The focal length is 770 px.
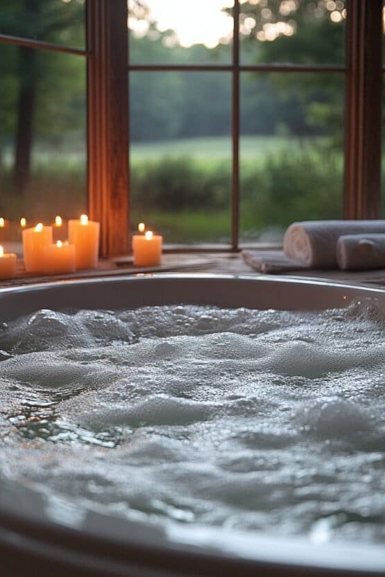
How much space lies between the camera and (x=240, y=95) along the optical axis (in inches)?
126

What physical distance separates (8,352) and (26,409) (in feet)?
1.49

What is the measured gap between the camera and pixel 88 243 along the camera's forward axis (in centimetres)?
282

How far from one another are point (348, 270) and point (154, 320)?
0.78 m

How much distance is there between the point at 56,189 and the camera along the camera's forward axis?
3.06 meters

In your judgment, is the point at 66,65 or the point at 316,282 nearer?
the point at 316,282

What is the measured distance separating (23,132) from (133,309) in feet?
3.11

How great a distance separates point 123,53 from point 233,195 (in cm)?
74

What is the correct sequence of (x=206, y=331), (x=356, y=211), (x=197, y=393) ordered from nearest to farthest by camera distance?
(x=197, y=393), (x=206, y=331), (x=356, y=211)

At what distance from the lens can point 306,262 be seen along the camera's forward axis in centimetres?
272

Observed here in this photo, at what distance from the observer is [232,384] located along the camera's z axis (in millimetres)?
1710

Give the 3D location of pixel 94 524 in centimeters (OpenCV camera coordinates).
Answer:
(-9, 23, 74)

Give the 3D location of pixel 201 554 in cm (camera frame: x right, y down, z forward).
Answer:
(1, 24, 70)

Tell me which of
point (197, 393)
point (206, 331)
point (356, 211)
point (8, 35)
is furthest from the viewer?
point (356, 211)

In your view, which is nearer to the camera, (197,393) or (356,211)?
(197,393)

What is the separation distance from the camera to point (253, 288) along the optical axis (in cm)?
240

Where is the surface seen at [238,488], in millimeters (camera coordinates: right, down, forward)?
(67, 288, 1120)

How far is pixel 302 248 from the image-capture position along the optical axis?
9.05ft

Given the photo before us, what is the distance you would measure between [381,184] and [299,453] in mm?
2276

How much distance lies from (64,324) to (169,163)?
152cm

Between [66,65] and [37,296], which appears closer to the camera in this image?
[37,296]

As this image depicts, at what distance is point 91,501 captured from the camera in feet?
3.37

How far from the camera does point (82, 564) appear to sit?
709mm
